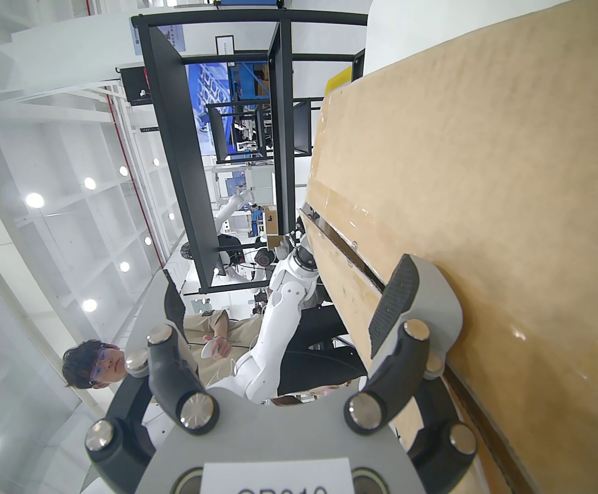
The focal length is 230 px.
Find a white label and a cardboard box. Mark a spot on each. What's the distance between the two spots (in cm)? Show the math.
White label: pixel (310, 475), depth ≈ 4.5 cm
Cardboard box: pixel (459, 156), depth ≈ 7.8 cm
Offset in the image plane ≈ 9.6 cm
Depth offset = 7.8 - 4.5 = 3.3 cm
Total distance = sqrt(offset in the image plane^2 + depth offset^2) = sqrt(9.6^2 + 3.3^2) = 10.2 cm
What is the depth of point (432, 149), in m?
0.090
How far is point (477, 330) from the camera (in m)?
0.074
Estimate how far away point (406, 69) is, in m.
0.102
